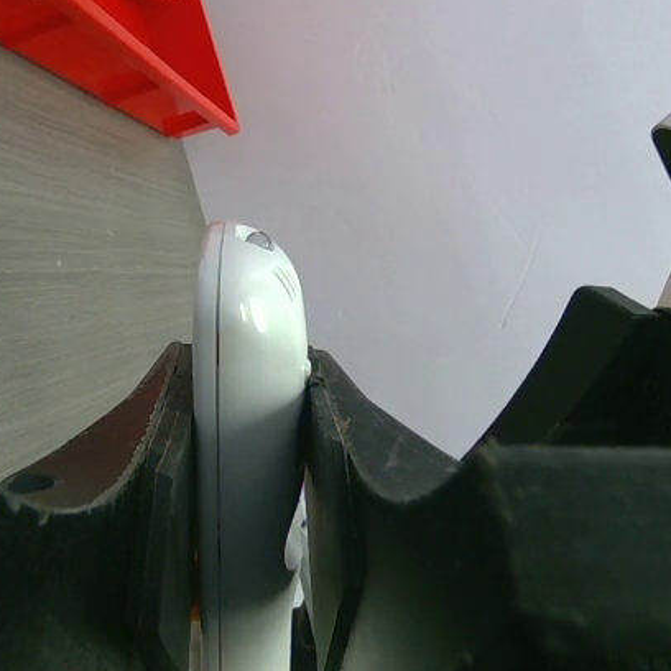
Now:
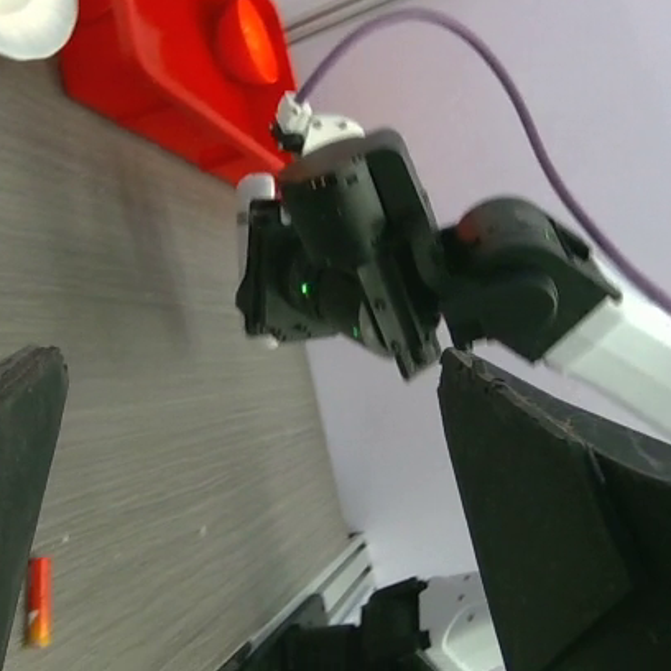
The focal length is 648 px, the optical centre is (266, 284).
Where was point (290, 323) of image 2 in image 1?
hidden
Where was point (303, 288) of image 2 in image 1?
hidden
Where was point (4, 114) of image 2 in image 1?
out of view
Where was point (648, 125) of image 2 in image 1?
[576, 50]
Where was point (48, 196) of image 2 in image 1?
out of view
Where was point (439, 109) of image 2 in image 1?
[360, 30]
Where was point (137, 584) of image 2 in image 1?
hidden
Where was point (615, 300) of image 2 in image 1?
moved
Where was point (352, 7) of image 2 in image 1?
out of view
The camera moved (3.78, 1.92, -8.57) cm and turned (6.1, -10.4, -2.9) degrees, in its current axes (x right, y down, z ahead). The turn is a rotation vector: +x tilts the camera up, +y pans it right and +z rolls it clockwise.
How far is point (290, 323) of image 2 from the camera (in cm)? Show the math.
In image 1: hidden, so can't triangulate
Estimated depth ≈ 44.1 cm
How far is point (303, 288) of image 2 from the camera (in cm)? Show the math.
In image 1: hidden, so can't triangulate
Estimated depth ≈ 40.4 cm
